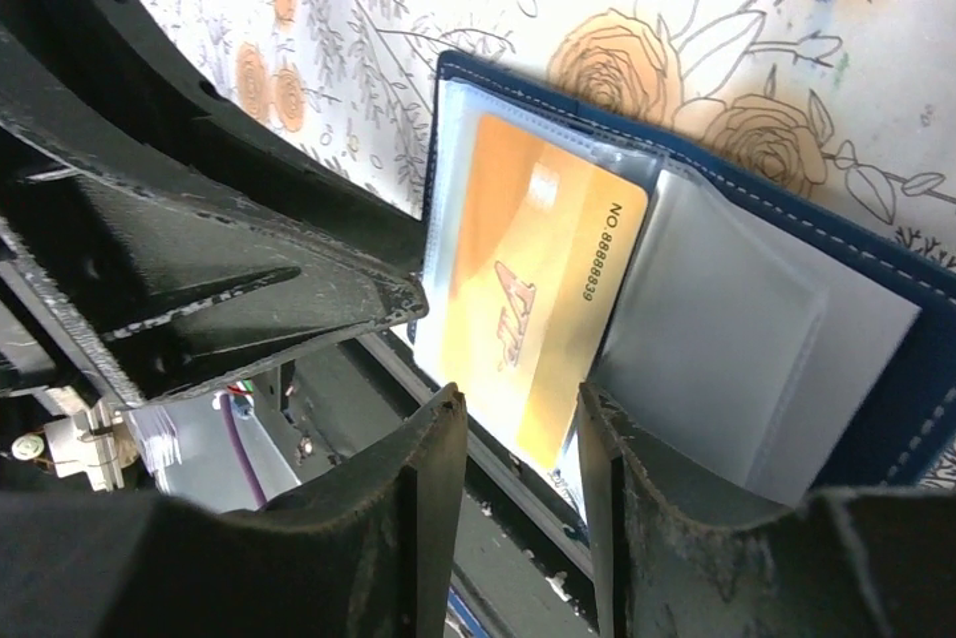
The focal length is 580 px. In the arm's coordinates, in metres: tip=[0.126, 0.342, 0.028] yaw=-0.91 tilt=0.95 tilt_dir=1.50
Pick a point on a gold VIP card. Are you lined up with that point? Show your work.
Gold VIP card: pixel (553, 218)
Spot straight below the gripper: (548, 385)
Offset right in the picture ≈ 0.002 m
Offset up in the picture ≈ 0.044 m
Picture right, in the arm's axes = (cos(yaw), sin(yaw)) = (cos(-0.91), sin(-0.91)) = (0.614, -0.790)
Picture up, in the arm's axes = (-sin(yaw), cos(yaw)) = (0.790, 0.614)
Move = offset right × picture right + offset up × picture up = 0.002 × (0.614, -0.790) + 0.044 × (0.790, 0.614) = (0.036, 0.025) m
Goal = tip + move = (0.126, 0.342) + (0.036, 0.025) = (0.162, 0.367) m
Distance to move = √(0.036² + 0.025²) = 0.044 m
Lined up (within 0.02 m)? 0.044 ≥ 0.02, so no
